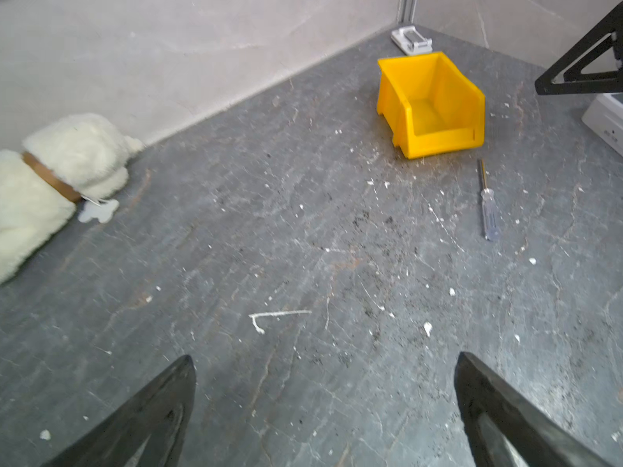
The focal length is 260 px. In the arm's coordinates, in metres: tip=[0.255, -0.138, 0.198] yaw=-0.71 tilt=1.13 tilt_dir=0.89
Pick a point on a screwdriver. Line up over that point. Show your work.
Screwdriver: at (488, 201)
Spot straight below the gripper: (339, 417)
Gap right in the picture ≈ 0.222 m
Gap up in the picture ≈ 0.238 m
Picture right, in the arm's axes = (cos(yaw), sin(yaw)) = (cos(-0.71), sin(-0.71)) = (0.758, -0.652)
Picture up, in the arm's axes = (-sin(yaw), cos(yaw)) = (0.652, 0.758)
Move = gap right · picture right + gap up · picture up = 0.222 · (0.758, -0.652) + 0.238 · (0.652, 0.758) = (0.323, 0.036) m
New position = tip + move = (0.255, -0.138) + (0.323, 0.036) = (0.578, -0.102) m
Length of the move = √(0.323² + 0.036²) = 0.325 m
Lined up before moving (within 0.02 m)? 0.325 ≥ 0.02, so no
